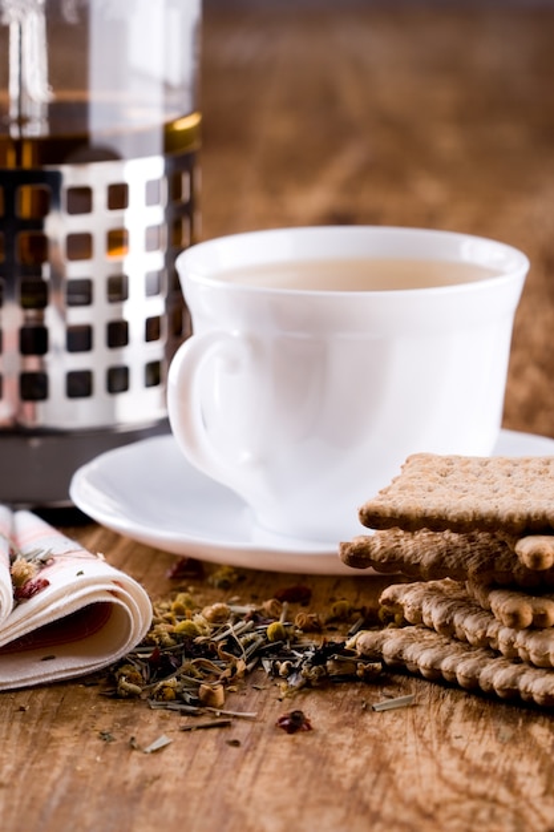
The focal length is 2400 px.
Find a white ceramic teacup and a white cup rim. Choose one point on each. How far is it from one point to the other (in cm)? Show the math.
White ceramic teacup: at (338, 362), depth ≈ 59.4 cm
White cup rim: at (346, 246), depth ≈ 65.3 cm
Gap in the image plane ≈ 3.3 cm
Depth gap = 65.3 - 59.4 = 5.9 cm
Distance = √(gap in the image plane² + depth gap²) = √(3.3² + 5.9²) = 6.8 cm
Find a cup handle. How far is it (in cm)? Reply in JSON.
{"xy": [191, 399], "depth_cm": 59.5}
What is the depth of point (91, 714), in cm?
52.4
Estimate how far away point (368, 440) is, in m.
0.600
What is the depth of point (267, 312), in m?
0.591
